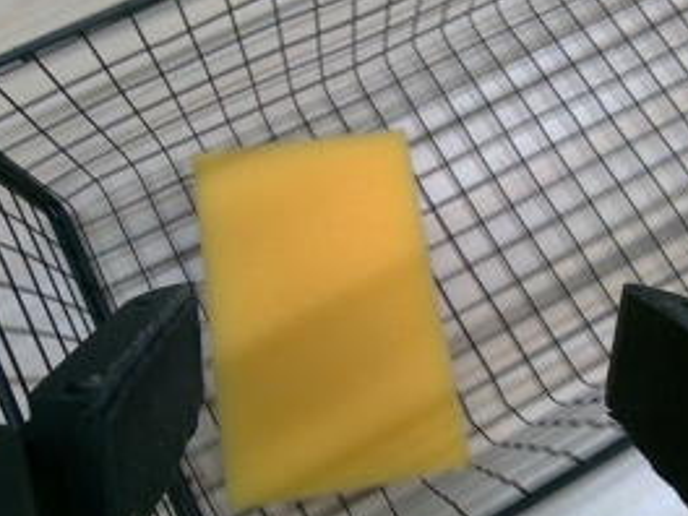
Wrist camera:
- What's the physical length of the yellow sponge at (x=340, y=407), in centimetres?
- 10.6 cm.
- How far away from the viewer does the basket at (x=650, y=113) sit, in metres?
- Approximately 0.219 m.
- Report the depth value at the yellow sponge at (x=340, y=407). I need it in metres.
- Roughly 0.161 m.
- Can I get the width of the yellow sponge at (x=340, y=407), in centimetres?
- 6.6 cm
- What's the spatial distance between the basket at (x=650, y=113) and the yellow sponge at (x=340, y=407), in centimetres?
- Looks like 16.7 cm.
